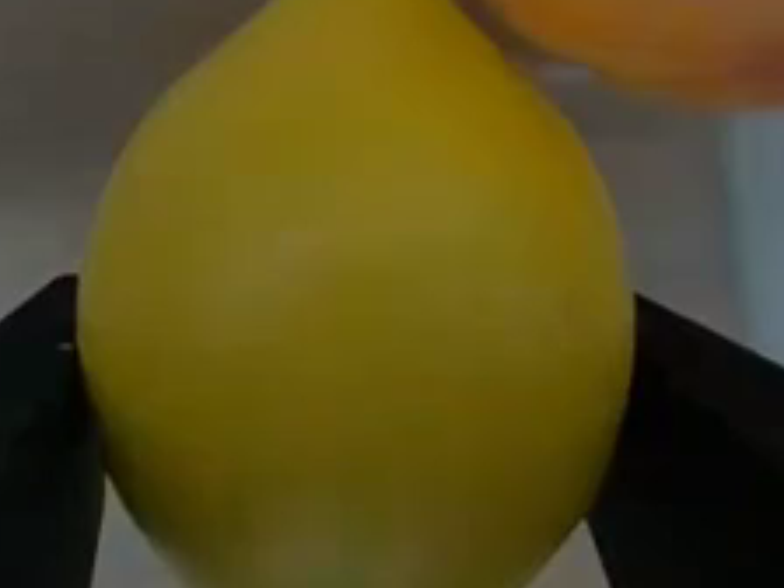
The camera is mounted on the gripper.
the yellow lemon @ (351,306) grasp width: 4.4 centimetres
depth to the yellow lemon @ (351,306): 7.6 centimetres
